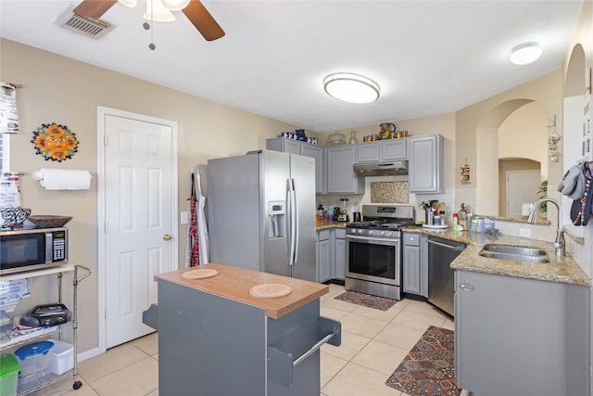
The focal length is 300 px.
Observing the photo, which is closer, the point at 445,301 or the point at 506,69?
the point at 506,69

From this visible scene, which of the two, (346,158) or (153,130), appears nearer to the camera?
(153,130)

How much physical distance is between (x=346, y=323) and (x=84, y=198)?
2.79 metres

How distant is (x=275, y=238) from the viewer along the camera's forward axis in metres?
3.11

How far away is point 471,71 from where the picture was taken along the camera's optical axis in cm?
279

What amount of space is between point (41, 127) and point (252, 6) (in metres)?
1.87

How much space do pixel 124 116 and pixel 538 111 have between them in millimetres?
6917

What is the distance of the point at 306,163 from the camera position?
3.54 meters

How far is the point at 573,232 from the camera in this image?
82.0 inches

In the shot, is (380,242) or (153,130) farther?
(380,242)

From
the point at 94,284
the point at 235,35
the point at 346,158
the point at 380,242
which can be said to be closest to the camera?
the point at 235,35

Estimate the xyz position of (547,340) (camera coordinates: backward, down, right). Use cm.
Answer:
(-173, 82, 145)

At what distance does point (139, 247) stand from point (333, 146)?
3230 millimetres

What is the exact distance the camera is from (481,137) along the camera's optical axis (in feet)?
12.2

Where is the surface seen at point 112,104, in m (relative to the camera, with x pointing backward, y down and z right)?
(-2.71, -0.85, -1.67)

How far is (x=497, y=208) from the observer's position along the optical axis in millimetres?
3713

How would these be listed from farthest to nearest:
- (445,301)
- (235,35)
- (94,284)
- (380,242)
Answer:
(380,242) → (445,301) → (94,284) → (235,35)

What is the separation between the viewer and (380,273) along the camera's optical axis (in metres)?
4.03

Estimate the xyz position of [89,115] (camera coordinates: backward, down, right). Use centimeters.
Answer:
(-257, -71, -177)

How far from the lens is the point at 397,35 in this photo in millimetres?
2164

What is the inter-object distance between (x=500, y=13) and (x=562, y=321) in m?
1.89

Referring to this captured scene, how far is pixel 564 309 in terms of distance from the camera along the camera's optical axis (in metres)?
1.69

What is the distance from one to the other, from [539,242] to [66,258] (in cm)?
399
